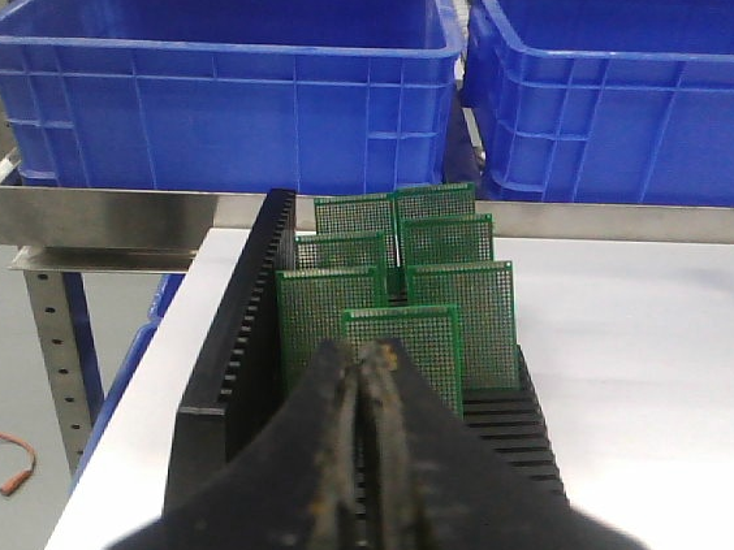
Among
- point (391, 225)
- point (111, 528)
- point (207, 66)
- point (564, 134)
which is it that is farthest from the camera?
point (564, 134)

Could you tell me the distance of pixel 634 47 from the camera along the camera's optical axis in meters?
0.817

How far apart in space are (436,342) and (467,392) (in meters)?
0.061

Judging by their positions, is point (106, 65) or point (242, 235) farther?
point (242, 235)

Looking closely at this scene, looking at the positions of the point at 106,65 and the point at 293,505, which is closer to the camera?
the point at 293,505

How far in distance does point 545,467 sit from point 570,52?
0.352 meters

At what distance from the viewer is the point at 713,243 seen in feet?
2.064

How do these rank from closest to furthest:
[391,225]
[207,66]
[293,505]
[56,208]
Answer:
[293,505] < [391,225] < [207,66] < [56,208]

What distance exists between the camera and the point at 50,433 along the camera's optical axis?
1436 millimetres

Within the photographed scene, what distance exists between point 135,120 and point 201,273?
6.06 inches

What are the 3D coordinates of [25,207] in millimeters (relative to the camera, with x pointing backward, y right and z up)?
(-613, -330, 66)

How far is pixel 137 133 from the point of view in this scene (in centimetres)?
57.4

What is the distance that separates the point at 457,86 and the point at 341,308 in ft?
1.803

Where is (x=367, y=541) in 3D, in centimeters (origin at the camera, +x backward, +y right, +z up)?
(-11.2, 0.0, -4.5)

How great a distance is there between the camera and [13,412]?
4.883 feet

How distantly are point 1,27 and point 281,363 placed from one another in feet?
1.412

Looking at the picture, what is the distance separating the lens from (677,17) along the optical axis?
0.798 meters

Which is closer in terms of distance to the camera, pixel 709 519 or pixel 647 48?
pixel 709 519

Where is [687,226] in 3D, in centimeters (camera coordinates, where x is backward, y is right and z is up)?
(-62.4, 30.9, 4.7)

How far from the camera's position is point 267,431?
90mm

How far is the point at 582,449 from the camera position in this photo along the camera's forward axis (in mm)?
390

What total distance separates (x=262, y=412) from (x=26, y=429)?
1329 mm

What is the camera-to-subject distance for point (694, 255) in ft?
1.981
